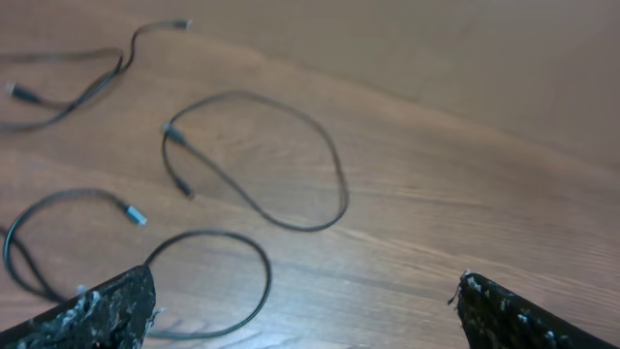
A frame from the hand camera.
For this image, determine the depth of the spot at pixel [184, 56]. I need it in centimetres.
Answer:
roughly 60 centimetres
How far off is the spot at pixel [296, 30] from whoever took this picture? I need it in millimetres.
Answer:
roughly 637 millimetres
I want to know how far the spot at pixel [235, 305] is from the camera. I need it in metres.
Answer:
roughly 0.38 metres
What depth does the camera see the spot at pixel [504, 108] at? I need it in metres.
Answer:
roughly 0.74 metres
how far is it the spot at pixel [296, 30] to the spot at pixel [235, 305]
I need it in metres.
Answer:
roughly 0.52 metres
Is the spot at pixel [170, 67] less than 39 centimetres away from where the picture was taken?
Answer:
nope
